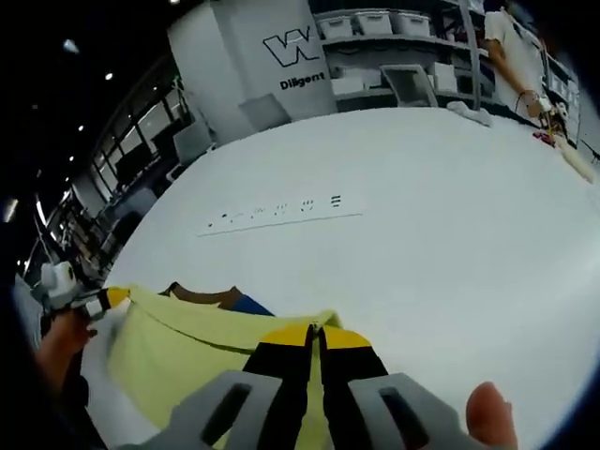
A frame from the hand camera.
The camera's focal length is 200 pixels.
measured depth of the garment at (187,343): 16 cm
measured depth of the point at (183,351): 15 cm
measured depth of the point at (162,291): 24 cm
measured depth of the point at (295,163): 40 cm
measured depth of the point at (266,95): 149 cm
